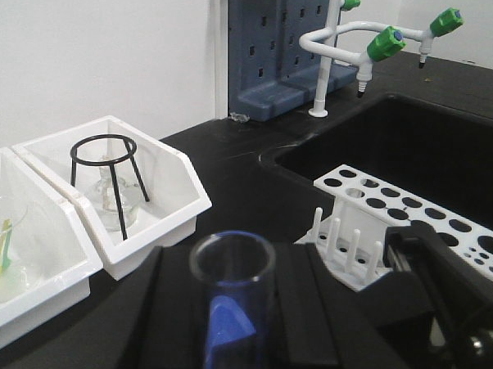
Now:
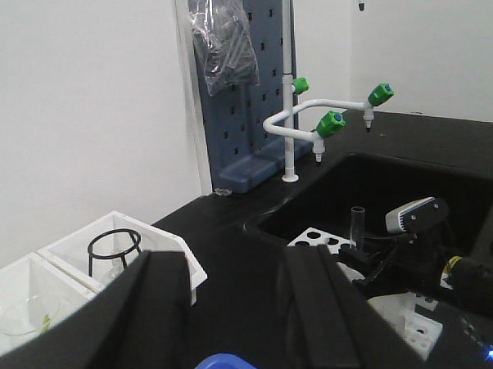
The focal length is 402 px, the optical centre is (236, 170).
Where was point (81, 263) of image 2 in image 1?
[63, 169]
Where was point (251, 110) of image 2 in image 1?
[284, 25]
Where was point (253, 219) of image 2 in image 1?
[270, 151]
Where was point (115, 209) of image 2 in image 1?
[112, 114]
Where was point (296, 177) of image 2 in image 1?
[325, 113]
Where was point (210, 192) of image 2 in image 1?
[225, 116]
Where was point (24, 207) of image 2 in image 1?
[1, 92]
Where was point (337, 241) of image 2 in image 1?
[377, 184]
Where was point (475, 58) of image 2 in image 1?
out of view
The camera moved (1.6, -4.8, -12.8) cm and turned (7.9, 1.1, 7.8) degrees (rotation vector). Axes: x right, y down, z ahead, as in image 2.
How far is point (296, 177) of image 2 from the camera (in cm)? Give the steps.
In image 1: (325, 113)
Lens distortion: small
Without the rotation = (325, 113) rotated by (-7.9, -1.1, -7.8) degrees = (311, 158)
Disparity in y = 158 − 177 = -19 px
Pixels from centre = 158 − 170 = -12 px
Depth = (focal length × move down − pixels from centre × move ahead) ÷ disparity = (402 × (-4.8) − (-12) × (-12.8)) ÷ (-19) = (-1929.6 − 153.6) ÷ (-19) = -2083.2 ÷ (-19) = 109.6 cm
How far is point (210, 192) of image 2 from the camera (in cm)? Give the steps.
In image 1: (225, 116)
Lens distortion: small
Without the rotation = (225, 116) rotated by (-7.9, -1.1, -7.8) degrees = (214, 174)
Disparity in y = 174 − 192 = -18 px
Pixels from centre = 174 − 170 = 4 px
Depth = (focal length × move down − pixels from centre × move ahead) ÷ disparity = (402 × (-4.8) − 4 × (-12.8)) ÷ (-18) = (-1929.6 − (-51.2)) ÷ (-18) = -1878.4 ÷ (-18) = 104.4 cm
